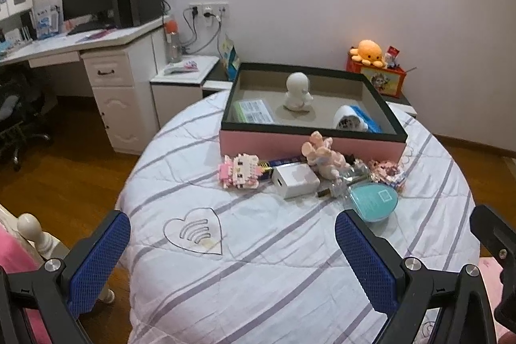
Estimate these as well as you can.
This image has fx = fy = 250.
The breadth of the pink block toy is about six centimetres.
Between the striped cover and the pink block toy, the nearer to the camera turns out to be the striped cover.
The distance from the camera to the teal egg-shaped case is twenty-five centimetres.
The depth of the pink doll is twenty-nine centimetres.
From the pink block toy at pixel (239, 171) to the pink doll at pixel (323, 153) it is ten centimetres.
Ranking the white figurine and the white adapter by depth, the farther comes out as the white figurine.
